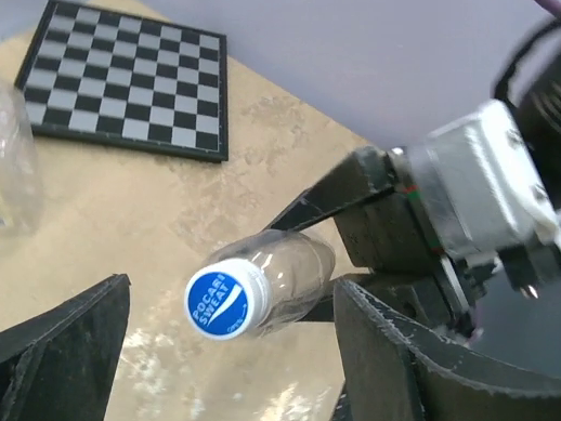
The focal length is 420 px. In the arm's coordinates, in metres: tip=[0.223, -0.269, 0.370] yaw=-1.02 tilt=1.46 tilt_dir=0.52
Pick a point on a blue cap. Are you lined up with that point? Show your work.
Blue cap: at (226, 300)
Spot straight below the gripper: (220, 301)
Gap right in the picture ≈ 0.003 m
Gap up in the picture ≈ 0.001 m
Picture right, in the arm's axes = (cos(yaw), sin(yaw)) = (cos(-1.02), sin(-1.02)) = (0.523, -0.852)
Picture up, in the arm's axes = (-sin(yaw), cos(yaw)) = (0.852, 0.523)
Move = gap right × picture right + gap up × picture up = 0.003 × (0.523, -0.852) + 0.001 × (0.852, 0.523) = (0.002, -0.002) m
New position = tip + move = (0.223, -0.269) + (0.002, -0.002) = (0.225, -0.271) m
Distance to move = √(0.002² + (-0.002)²) = 0.003 m
Lined up (within 0.02 m)? 0.003 < 0.02, so yes
